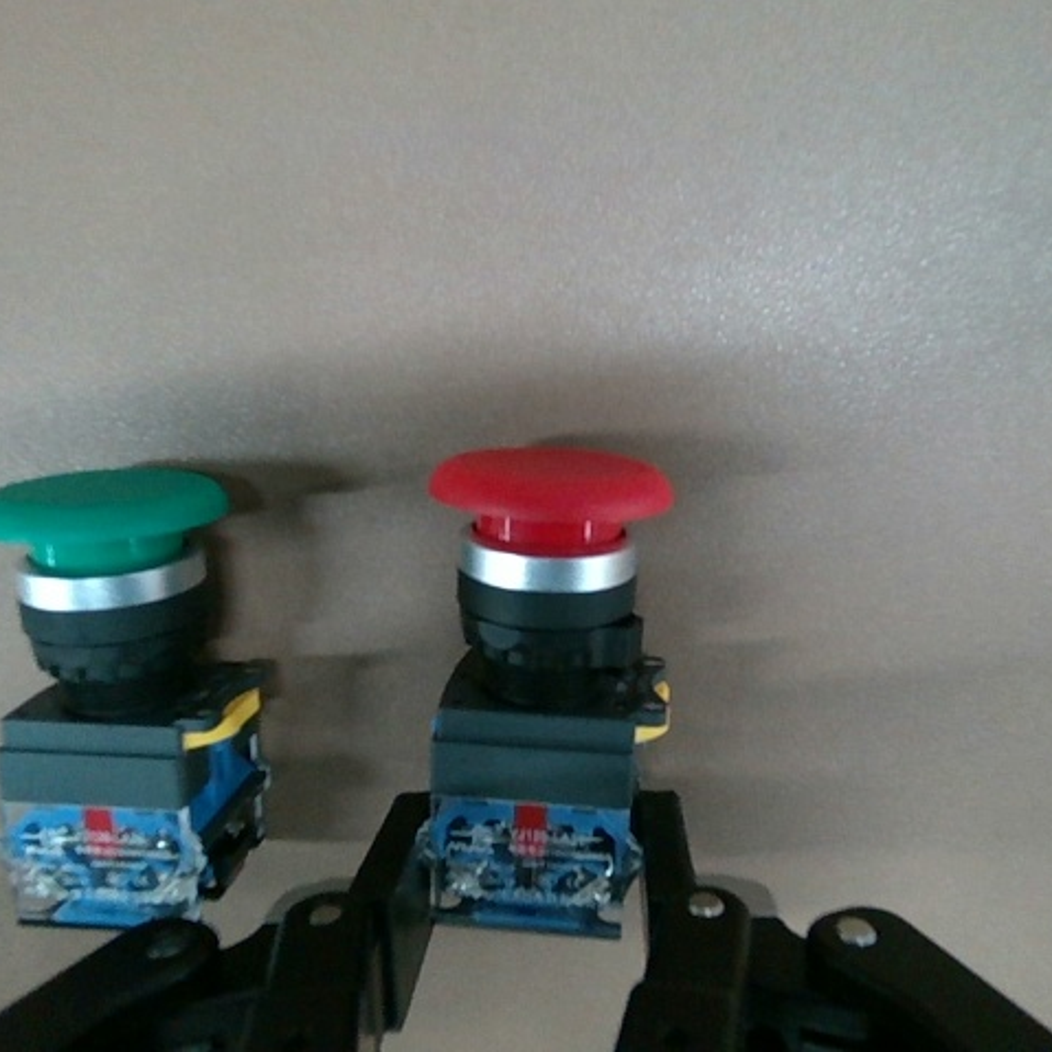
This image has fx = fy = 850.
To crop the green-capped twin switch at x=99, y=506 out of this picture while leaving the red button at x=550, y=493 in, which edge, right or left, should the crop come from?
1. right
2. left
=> 2.
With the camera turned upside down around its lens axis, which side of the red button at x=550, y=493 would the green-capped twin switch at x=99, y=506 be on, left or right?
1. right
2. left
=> 1.
